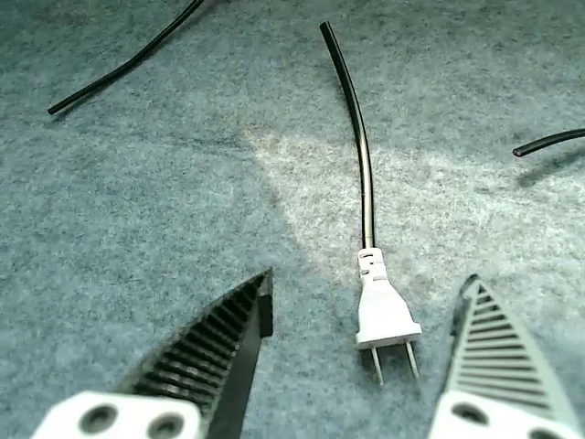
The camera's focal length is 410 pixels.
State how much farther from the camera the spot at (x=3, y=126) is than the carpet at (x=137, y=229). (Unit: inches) 1.6 inches
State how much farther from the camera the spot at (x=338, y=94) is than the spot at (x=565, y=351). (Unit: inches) 2.6 inches
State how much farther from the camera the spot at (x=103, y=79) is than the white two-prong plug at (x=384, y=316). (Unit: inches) 3.4 inches
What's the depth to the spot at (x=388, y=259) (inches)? 6.8 inches
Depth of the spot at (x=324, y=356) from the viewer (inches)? 6.3 inches
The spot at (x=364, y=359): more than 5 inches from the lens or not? yes
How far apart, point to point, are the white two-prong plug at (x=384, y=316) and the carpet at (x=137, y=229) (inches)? 4.7 inches
